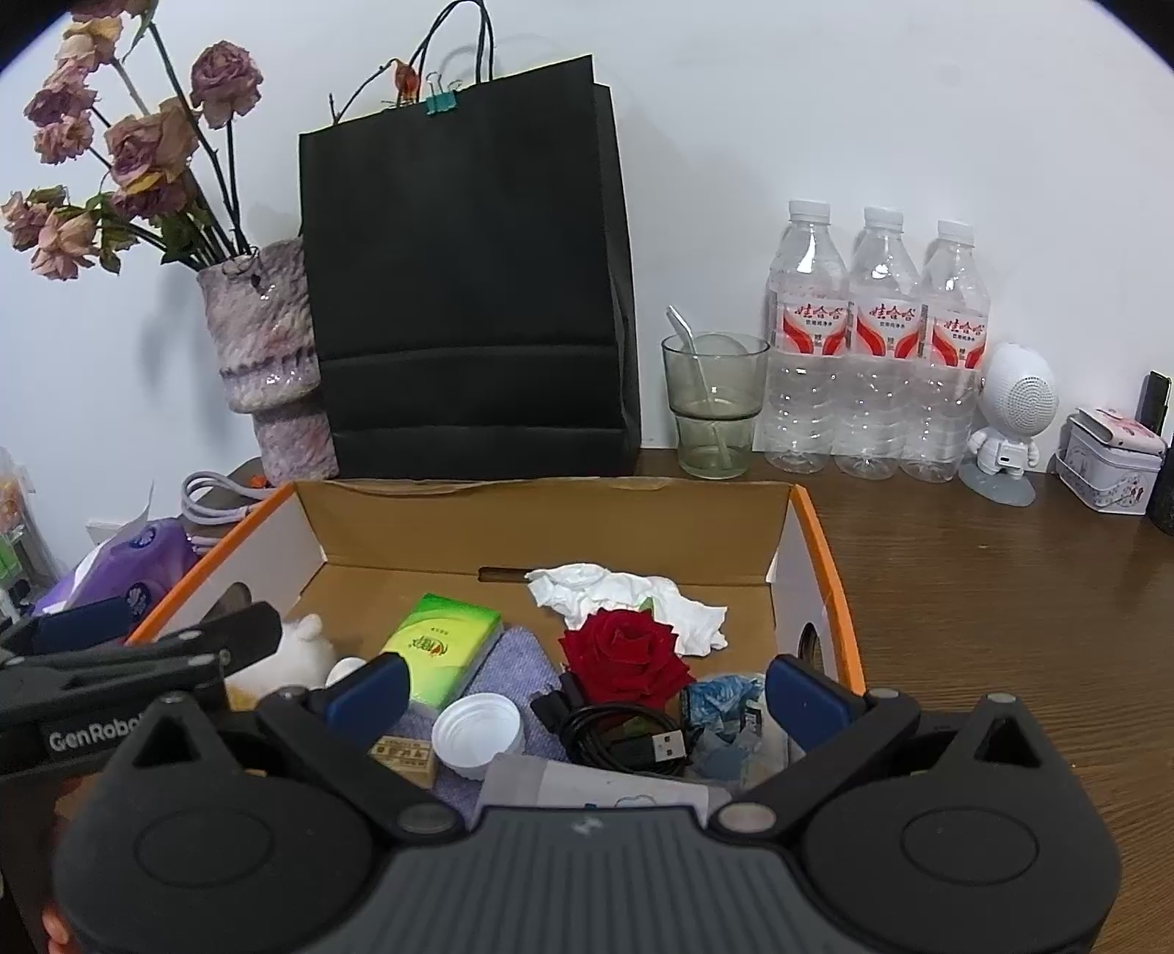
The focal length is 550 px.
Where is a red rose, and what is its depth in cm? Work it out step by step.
Position in the image: (621, 654)
Endpoints: (601, 610), (649, 707)
Span in pixels = √((649 - 601)² + (707 - 610)²) = 108 px
Actual span ≈ 5.0 cm
Distance from the camera = focal length × actual span / span in pixels = 550 × 5.0 / 108 = 25.5 cm
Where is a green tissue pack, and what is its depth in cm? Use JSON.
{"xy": [446, 641], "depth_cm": 26.9}
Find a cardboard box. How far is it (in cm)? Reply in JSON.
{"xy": [352, 555], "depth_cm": 36.8}
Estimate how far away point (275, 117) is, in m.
0.383
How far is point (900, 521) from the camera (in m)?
0.376
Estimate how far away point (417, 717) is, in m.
0.246
